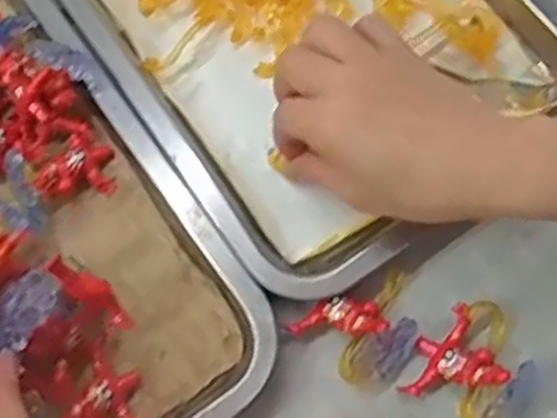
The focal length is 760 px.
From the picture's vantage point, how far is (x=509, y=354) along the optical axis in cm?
35.9

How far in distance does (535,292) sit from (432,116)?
4.28 inches

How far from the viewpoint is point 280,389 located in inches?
14.32

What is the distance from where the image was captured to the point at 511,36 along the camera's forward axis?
16.07 inches

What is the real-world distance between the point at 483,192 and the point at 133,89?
0.605ft

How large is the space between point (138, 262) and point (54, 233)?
1.89 inches

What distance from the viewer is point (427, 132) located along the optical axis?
0.32m

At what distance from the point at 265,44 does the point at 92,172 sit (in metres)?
0.12

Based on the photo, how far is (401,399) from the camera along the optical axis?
0.35 m

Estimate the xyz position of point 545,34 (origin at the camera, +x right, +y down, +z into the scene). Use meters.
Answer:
(0.141, -0.093, 0.401)

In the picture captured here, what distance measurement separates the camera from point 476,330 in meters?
0.36

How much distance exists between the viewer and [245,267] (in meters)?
0.36

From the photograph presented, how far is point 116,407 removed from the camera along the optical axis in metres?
0.35

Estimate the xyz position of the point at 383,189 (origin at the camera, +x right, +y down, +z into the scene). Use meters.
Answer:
(0.045, -0.009, 0.328)

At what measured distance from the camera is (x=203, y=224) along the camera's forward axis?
0.36 meters

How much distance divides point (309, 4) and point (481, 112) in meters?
0.13

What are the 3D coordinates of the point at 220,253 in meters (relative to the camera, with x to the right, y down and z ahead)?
(-0.028, 0.021, 0.360)
